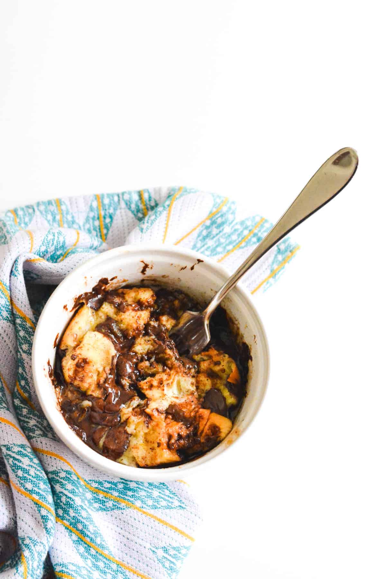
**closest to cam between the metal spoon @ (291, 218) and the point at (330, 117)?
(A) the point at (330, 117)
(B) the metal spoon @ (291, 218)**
(B) the metal spoon @ (291, 218)

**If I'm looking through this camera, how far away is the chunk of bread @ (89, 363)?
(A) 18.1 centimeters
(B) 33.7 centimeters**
(B) 33.7 centimeters

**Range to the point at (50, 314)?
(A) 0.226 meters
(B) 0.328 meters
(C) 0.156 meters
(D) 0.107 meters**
(B) 0.328 meters

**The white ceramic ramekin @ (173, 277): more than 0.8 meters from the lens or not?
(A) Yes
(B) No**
(B) No

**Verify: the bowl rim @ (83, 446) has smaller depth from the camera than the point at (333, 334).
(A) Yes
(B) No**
(A) Yes

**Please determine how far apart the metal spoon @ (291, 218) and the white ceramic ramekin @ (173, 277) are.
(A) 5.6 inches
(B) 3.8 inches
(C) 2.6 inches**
(C) 2.6 inches

